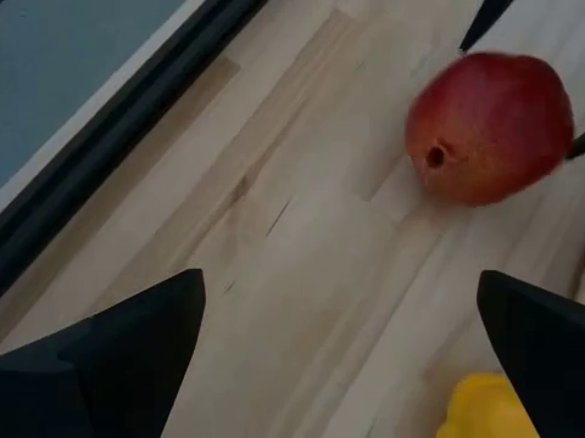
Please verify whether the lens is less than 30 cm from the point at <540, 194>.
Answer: yes
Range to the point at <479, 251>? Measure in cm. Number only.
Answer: 23.6
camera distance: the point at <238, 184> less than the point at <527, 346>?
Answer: no
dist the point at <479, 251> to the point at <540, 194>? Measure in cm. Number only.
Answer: 6.0
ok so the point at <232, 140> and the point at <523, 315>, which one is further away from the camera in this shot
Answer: point at <232, 140>
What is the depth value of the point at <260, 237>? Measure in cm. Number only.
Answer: 22.8
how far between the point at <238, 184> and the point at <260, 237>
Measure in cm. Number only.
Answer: 3.5
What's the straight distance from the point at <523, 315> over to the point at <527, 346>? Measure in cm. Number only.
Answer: 0.7
